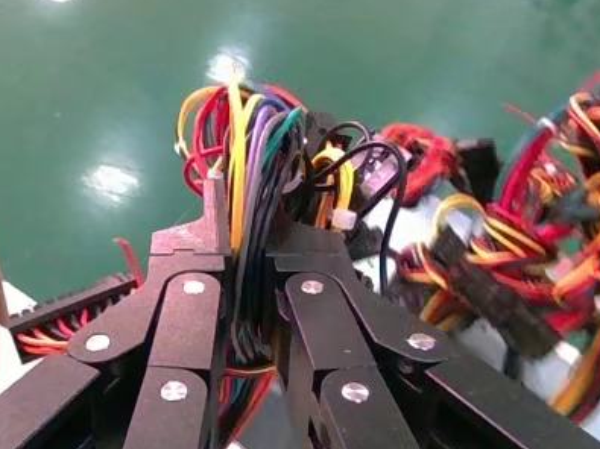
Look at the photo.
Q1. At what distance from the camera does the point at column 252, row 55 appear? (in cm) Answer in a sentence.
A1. From the lens, the point at column 252, row 55 is about 226.6 centimetres away.

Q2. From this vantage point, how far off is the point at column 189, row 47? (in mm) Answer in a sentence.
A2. Looking through the camera, the point at column 189, row 47 is about 2172 millimetres away.

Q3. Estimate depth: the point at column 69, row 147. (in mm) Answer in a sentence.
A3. The camera is separated from the point at column 69, row 147 by 1697 millimetres.

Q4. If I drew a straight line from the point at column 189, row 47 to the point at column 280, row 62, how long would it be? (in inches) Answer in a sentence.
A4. The distance separating the point at column 189, row 47 and the point at column 280, row 62 is roughly 12.8 inches.

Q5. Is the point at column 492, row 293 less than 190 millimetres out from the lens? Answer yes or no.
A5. No.

